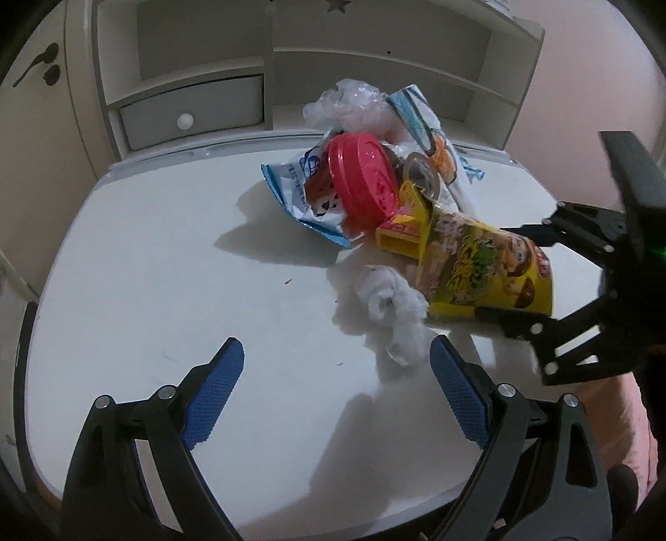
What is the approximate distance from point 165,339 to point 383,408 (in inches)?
5.77

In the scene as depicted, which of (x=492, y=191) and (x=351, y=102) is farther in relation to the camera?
(x=492, y=191)

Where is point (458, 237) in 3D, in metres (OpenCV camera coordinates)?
(0.075, -0.020, 0.142)

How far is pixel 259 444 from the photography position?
0.11 meters

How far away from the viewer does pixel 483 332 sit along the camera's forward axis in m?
0.17

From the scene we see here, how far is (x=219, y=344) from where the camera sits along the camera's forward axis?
14.6cm

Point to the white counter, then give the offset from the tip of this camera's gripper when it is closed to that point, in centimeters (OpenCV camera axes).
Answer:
[137,291], offset (-15.4, -1.8, 2.6)

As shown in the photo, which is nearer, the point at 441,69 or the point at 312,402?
the point at 312,402

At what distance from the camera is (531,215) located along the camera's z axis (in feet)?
0.94

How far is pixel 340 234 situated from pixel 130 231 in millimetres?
206

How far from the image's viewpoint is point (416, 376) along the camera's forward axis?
5.79 inches

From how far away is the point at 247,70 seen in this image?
0.25m

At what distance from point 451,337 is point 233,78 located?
1.290ft

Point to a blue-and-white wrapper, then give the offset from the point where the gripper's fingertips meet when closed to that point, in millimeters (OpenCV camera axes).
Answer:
[299, 195], offset (-24, -88, 45)

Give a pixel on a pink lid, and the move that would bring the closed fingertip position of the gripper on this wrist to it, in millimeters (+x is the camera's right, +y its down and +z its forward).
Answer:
(362,183), offset (20, -97, 44)

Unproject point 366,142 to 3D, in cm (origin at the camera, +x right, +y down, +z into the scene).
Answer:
(2.6, -10.2, 18.5)

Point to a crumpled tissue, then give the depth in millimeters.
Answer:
(393, 306), 159 millimeters

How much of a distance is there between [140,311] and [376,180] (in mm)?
205

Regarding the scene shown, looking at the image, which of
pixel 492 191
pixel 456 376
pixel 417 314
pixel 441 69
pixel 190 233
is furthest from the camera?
pixel 441 69

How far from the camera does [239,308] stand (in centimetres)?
16.3

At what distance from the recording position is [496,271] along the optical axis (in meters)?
0.14
